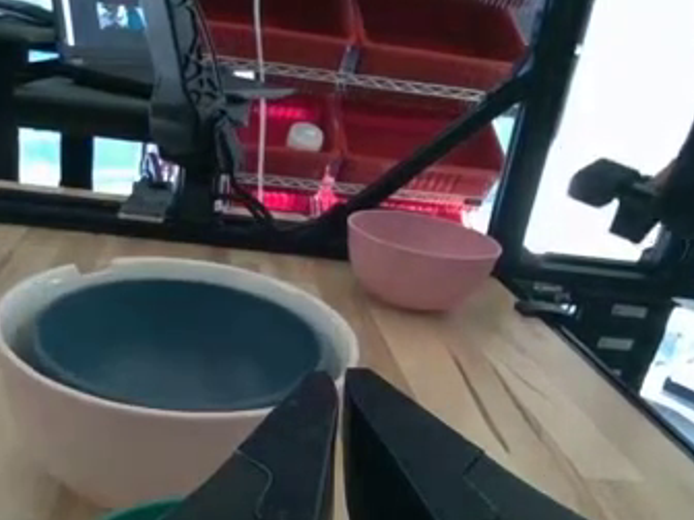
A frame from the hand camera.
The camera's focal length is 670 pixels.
1. For the log: distance between the white bowl located at (162, 419) and the spot at (149, 7)? Use centimetres.
49.8 centimetres.
2. In the actual world, the spot at (319, 236) is how far from the spot at (38, 15)? Use centimetres.
77.1 centimetres.
3. What is the depth value of the white bowl located at (162, 419)? Use centimetres.
25.1 centimetres.
4. I want the one farther from the camera, the spot at (319, 236) or the spot at (292, 170).
The spot at (292, 170).
5. Do you think the spot at (38, 15) or the spot at (149, 7) is closer to the camera?
The spot at (149, 7).
6. What's the depth to the spot at (350, 116)? Use centimetres.
234.0 centimetres.
7. Compute the depth of the spot at (60, 135) in camera coordinates. Use centimetres.
103.1 centimetres.
